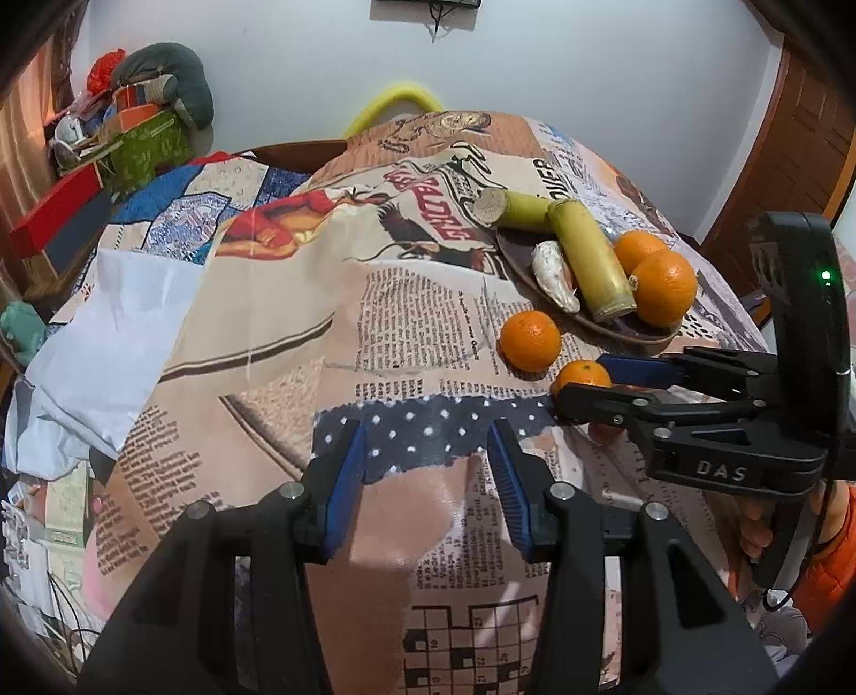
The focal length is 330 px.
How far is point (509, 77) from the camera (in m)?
1.029
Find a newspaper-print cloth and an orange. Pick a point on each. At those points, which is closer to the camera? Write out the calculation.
Newspaper-print cloth: at (361, 295), depth ~ 20.6 cm
Orange: at (530, 341), depth ~ 17.5 cm
Depths: 17.5 < 20.6
Closer: orange
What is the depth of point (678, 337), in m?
0.237
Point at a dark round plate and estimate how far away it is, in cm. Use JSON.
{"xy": [515, 245], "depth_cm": 26.0}
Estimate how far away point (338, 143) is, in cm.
70.1
